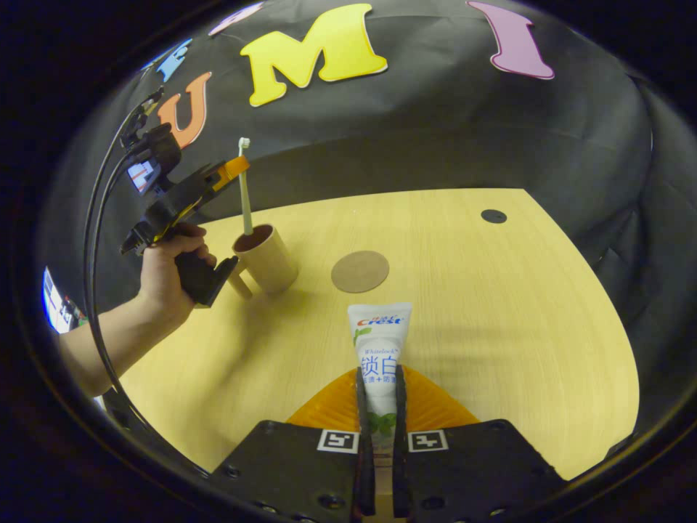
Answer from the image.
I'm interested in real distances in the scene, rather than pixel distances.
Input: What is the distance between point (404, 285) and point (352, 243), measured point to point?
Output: roughly 14 cm
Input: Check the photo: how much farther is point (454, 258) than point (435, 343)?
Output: Point (454, 258) is 9 cm farther back.
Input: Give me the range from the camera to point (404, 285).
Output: Maybe 31 cm.
